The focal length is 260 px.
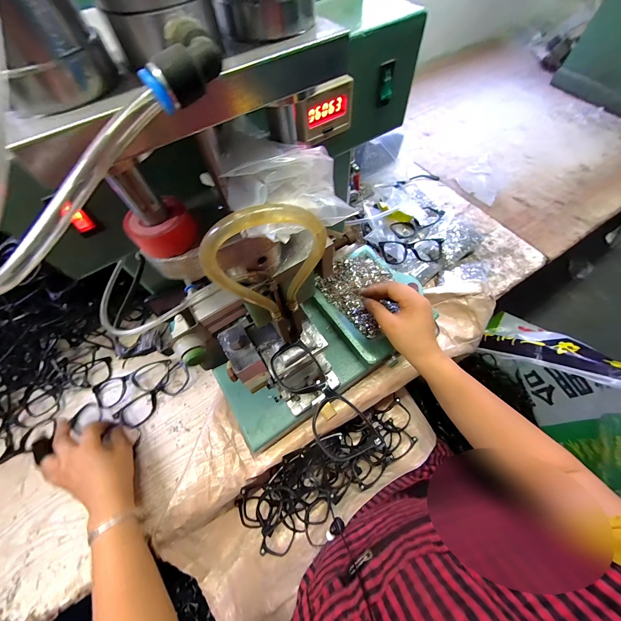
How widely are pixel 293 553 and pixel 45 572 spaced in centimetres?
34.2

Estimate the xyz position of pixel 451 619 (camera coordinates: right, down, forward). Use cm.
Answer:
(9.2, 20.2, 17.3)

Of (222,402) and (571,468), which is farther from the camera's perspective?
(222,402)

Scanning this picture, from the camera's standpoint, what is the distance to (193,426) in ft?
1.461

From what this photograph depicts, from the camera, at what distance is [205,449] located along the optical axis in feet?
1.341

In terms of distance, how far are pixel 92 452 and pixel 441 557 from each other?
448 millimetres

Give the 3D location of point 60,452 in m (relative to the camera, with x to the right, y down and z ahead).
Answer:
(-0.353, 0.200, 0.372)

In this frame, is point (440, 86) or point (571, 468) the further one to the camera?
point (440, 86)

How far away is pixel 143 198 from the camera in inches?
5.25

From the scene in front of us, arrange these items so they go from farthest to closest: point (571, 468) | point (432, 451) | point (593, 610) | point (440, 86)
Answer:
1. point (440, 86)
2. point (432, 451)
3. point (571, 468)
4. point (593, 610)

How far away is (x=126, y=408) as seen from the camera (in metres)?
0.463

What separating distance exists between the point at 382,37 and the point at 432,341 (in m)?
0.306

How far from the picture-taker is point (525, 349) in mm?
493

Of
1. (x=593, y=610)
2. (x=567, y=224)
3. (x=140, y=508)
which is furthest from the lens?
(x=567, y=224)

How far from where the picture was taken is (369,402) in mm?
454

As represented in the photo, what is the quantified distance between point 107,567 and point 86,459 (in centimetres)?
13.5

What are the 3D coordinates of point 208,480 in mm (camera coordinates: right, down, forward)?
(-152, 252, 391)

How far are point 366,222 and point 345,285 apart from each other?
0.183 metres

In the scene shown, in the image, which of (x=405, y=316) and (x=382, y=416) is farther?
(x=382, y=416)

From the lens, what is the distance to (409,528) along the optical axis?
257mm

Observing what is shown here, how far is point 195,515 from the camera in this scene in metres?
0.383

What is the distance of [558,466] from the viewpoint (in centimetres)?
29.4

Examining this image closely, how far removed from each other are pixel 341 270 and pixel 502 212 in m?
0.569
